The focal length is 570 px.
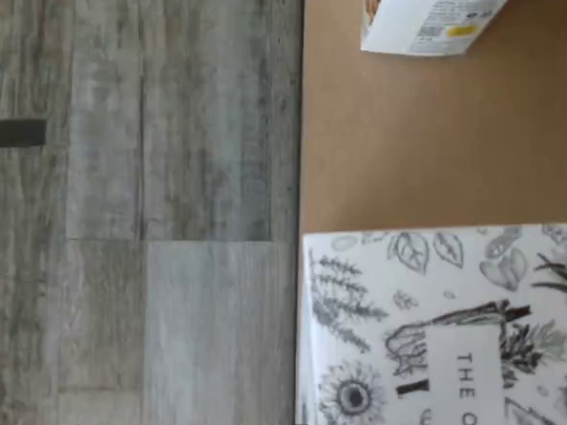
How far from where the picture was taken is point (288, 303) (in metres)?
0.382

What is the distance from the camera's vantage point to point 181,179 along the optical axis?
390 mm

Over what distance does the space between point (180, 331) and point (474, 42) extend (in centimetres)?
25.1

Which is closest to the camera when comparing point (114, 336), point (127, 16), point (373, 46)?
point (373, 46)

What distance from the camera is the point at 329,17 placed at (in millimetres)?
327

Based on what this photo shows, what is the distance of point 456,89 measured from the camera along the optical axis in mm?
322

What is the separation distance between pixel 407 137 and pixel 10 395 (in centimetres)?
29.5

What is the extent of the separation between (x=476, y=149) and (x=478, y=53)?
54mm

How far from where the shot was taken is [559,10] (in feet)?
1.073

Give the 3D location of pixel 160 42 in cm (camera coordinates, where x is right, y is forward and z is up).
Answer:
(-8.4, 40.1, 11.6)

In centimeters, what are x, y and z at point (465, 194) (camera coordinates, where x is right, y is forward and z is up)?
(10.0, 31.6, 1.0)

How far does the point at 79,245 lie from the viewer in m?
0.383

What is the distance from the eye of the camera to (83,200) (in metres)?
0.387

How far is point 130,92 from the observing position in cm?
39.6

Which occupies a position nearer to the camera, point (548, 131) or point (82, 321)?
point (548, 131)

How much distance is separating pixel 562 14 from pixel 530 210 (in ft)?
0.371

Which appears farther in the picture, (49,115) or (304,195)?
(49,115)

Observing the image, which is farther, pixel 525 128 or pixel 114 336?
pixel 114 336

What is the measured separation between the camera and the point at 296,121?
0.397 meters

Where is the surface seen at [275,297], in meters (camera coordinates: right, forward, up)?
(-0.005, 0.382, -0.057)

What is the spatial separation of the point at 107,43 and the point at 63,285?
0.166 meters

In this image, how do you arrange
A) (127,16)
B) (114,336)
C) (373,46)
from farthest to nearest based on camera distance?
(127,16)
(114,336)
(373,46)

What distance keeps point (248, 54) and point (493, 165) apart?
18.3 centimetres
